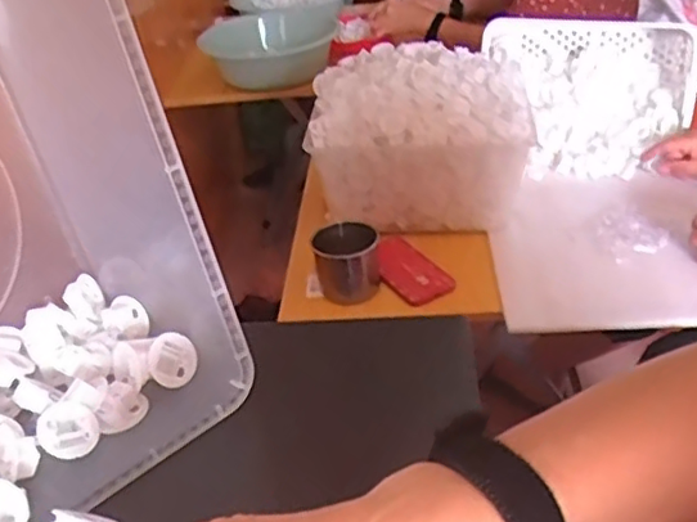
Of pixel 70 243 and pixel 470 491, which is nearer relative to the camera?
pixel 470 491

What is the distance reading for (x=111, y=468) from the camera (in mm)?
399

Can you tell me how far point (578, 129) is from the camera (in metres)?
1.121

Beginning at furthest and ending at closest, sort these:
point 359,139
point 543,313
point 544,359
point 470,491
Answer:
point 544,359, point 359,139, point 543,313, point 470,491

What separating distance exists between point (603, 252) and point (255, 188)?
1.309m

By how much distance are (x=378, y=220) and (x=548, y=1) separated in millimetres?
725

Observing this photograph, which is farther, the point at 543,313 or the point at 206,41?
the point at 206,41

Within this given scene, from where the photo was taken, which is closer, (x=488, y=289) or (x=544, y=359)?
(x=488, y=289)

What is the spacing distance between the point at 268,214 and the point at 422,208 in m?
1.036

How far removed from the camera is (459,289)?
0.899 metres

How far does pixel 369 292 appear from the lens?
919 mm

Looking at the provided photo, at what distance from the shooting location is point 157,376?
43.6 cm

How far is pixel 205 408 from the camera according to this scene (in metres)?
0.432

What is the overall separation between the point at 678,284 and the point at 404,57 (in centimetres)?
46.1

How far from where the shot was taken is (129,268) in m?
0.514

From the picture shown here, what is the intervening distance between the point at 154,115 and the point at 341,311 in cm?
55.8

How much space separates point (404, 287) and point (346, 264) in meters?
0.084

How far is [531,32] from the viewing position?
3.892 feet

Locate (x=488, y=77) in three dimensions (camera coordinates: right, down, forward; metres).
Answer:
(0.183, -0.241, 0.956)

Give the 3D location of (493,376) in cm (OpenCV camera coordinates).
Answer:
(28.0, 22.3, 140.8)

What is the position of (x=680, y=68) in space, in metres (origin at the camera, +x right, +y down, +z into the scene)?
(0.504, -0.291, 1.103)

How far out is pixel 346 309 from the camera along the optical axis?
2.961ft

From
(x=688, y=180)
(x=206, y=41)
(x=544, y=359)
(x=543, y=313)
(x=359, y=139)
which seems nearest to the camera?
(x=543, y=313)
